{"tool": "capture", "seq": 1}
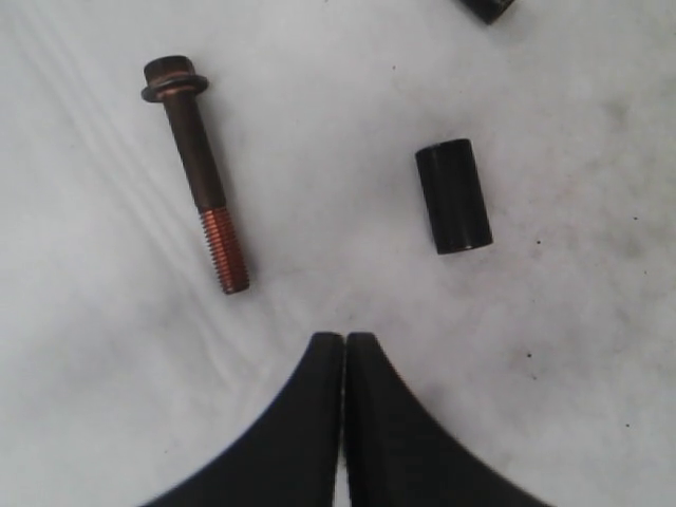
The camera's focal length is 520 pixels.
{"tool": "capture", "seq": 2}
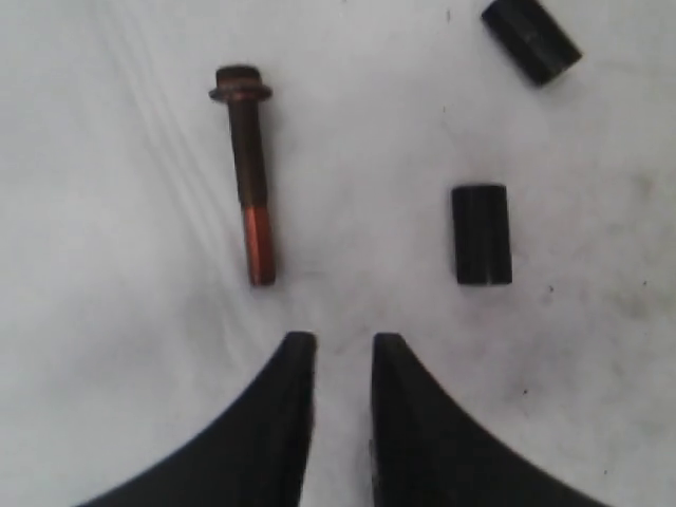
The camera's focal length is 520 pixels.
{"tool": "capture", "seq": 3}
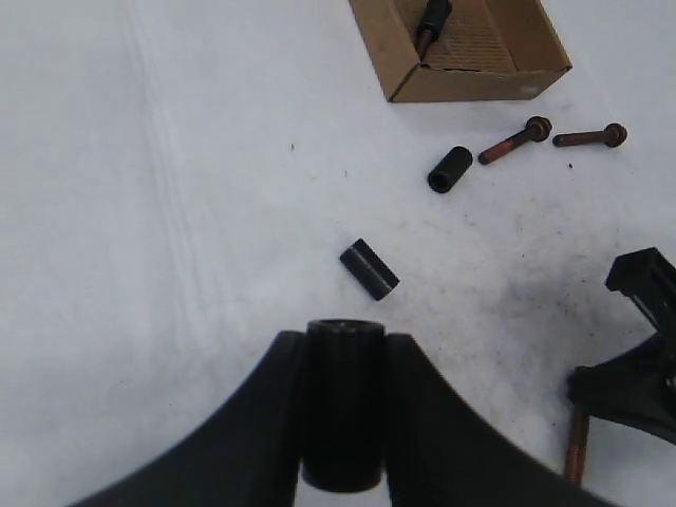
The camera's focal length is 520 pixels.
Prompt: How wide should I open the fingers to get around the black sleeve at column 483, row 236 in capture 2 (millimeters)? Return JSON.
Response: {"answer_mm": 17}

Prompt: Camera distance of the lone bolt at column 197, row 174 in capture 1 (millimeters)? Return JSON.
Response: {"answer_mm": 161}

